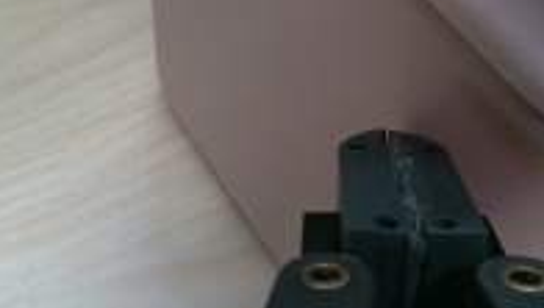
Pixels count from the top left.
- closer to camera: point (431, 256) or point (62, 98)? Return JSON.
- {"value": "point (431, 256)"}
- is point (115, 70) behind point (154, 209) depth-wise
Return JSON.
- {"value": true}
- Tell me the distance between the camera and point (79, 301). Use centimetres. Return JSON.
- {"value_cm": 18.4}
- Let me check the distance from point (34, 87) to point (284, 90). Use centimetres. Return JSON.
- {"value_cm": 12.0}
- How distant is point (154, 209) from point (79, 301), in centimetres? Return JSON.
- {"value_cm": 3.7}
- Camera-to-point (284, 90) range, in centimetres? Return JSON.
- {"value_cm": 14.6}
- Determine whether point (34, 87) is located at a distance greater than 15 centimetres from the camera. Return JSON.
- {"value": true}
- Checking: how far is point (431, 256) from point (62, 98), in centimetres? Return JSON.
- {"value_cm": 17.9}
